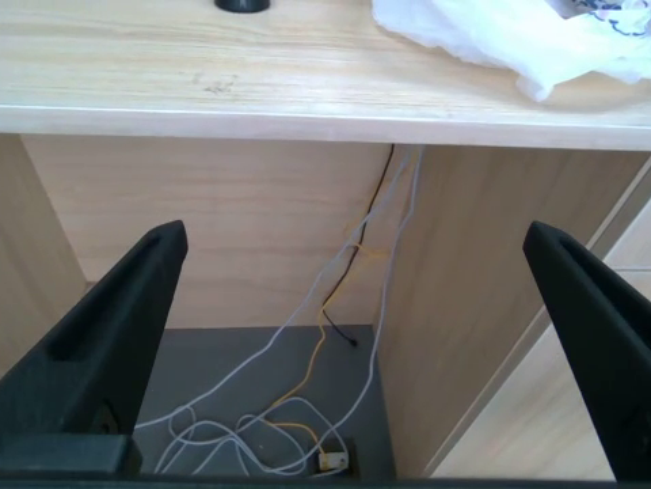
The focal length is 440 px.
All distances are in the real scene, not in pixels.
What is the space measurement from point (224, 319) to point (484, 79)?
1058 millimetres

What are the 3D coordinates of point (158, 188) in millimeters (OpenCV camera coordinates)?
(-339, -113, 916)

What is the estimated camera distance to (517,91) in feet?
1.033

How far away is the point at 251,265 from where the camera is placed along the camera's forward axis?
110.2 cm

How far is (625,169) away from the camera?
0.379 metres

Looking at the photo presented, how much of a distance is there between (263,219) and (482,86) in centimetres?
72.8

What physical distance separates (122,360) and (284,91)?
0.219 meters

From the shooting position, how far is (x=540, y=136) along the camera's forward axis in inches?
11.07

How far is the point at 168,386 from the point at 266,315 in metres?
0.305

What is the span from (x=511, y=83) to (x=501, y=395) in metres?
0.435

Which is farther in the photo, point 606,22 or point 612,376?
point 606,22

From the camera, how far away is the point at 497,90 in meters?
0.313

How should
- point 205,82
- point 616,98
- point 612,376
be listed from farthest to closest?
point 616,98 > point 205,82 > point 612,376

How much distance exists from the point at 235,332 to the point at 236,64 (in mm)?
1039

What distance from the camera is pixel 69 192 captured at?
0.904 metres

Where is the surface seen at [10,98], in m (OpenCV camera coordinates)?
(-0.164, -0.076, 0.236)

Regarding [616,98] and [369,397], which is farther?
[369,397]

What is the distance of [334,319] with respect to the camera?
1.272 metres

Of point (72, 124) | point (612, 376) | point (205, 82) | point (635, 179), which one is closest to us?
point (612, 376)

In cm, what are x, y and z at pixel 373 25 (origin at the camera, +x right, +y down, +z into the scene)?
(4.2, -19.0, 39.5)

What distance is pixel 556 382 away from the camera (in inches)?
22.94

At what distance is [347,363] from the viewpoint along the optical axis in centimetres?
121.9

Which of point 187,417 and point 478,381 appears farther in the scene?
point 187,417
